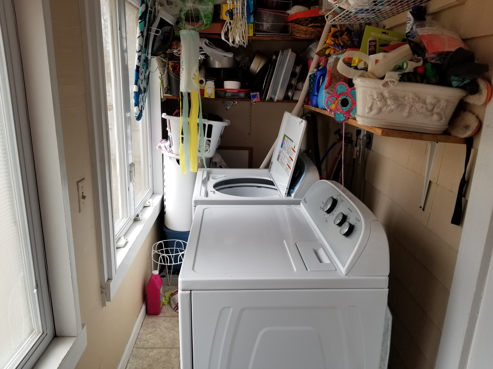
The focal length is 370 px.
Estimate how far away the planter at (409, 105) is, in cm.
118.4
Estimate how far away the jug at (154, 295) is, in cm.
249.5
